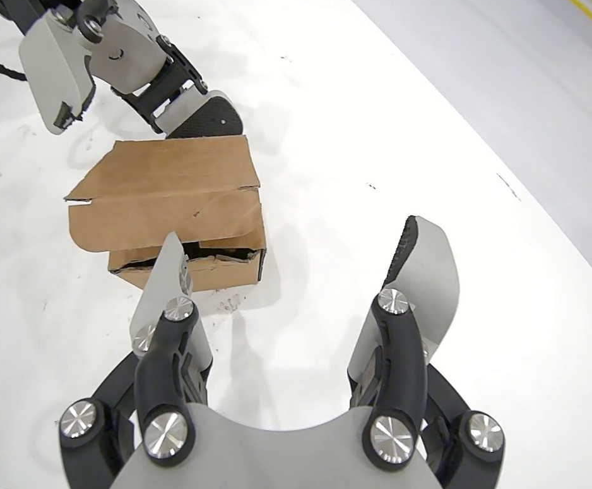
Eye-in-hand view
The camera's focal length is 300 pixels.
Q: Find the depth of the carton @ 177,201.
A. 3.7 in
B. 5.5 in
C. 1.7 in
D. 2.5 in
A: B.
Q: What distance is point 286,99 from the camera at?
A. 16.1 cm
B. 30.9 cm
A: B.
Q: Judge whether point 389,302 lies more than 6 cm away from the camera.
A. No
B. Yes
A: B.
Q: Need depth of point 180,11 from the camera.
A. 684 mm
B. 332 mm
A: B.
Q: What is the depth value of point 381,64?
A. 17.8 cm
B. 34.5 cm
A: B.
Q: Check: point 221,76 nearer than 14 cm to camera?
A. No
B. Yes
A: A.
